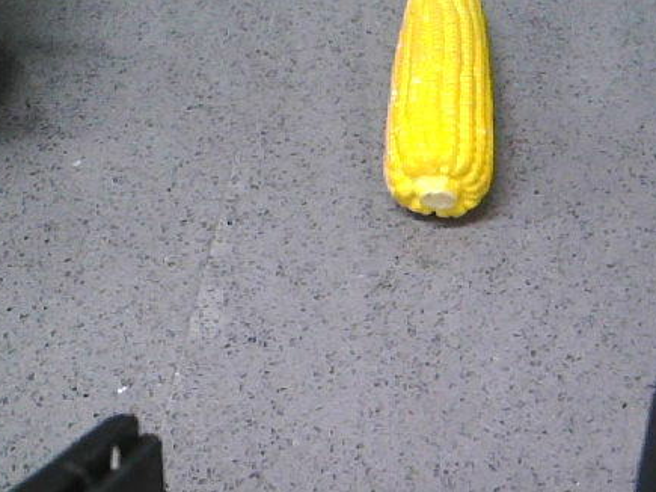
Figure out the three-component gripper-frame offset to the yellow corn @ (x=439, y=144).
right by 2.1 cm, up by 0.3 cm, forward by 22.9 cm
